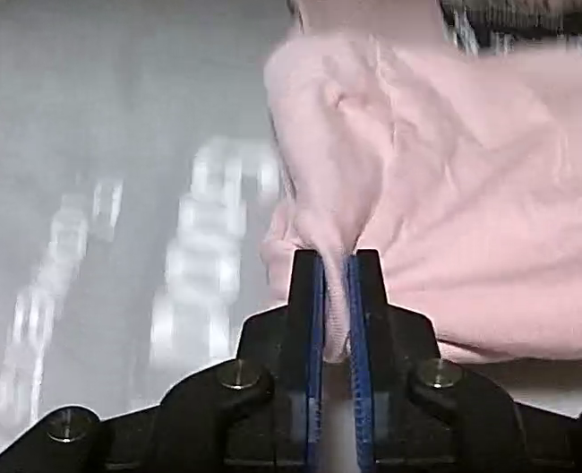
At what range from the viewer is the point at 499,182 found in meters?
0.19

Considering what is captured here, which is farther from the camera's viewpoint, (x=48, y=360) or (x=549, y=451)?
(x=48, y=360)

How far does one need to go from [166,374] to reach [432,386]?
0.10 meters

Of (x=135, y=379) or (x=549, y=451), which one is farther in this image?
(x=135, y=379)

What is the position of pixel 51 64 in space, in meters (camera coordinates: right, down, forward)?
(-0.136, -0.091, 0.276)

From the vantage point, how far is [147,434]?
0.251 ft

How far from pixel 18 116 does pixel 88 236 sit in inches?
3.80

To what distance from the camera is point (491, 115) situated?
219mm

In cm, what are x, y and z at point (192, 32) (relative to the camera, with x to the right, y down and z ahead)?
(-5.8, -11.4, 29.4)

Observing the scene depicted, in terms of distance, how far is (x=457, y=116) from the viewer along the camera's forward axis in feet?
0.71

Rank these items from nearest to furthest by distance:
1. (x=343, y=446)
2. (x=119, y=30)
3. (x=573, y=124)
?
(x=343, y=446) < (x=573, y=124) < (x=119, y=30)

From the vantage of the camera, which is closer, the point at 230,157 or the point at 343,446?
the point at 343,446

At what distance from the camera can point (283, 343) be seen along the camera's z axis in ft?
0.32

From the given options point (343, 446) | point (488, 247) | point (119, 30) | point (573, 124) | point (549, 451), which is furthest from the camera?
point (119, 30)

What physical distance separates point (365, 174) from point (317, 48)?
2.62 inches

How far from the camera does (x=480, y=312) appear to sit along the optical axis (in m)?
0.15

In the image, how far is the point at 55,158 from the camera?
0.23 meters

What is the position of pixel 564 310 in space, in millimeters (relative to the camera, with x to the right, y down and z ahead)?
(79, 25, 147)

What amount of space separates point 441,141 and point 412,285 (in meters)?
0.07

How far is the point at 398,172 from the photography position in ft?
0.63

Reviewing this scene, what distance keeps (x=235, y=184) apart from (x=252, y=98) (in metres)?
0.06

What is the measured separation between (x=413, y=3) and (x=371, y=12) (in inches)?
1.35

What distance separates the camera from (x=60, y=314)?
0.18 metres
